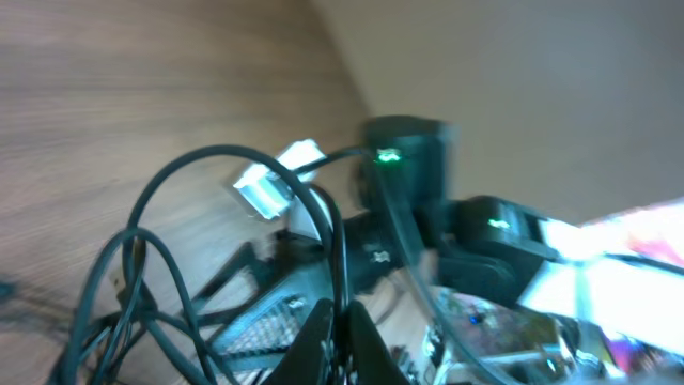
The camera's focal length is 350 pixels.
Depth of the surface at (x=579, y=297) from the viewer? 24.3 centimetres
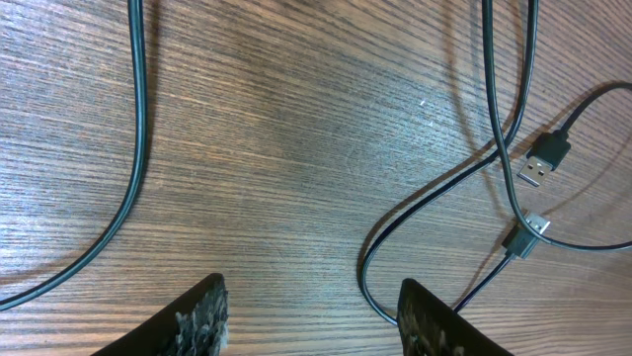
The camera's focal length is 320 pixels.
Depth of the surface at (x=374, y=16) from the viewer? 11.7 centimetres
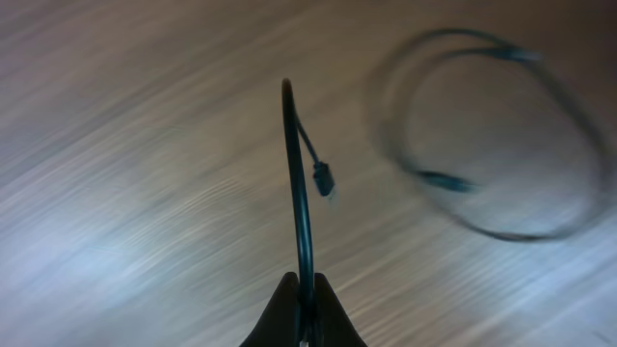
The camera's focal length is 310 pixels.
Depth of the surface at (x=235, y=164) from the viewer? 32.1 centimetres
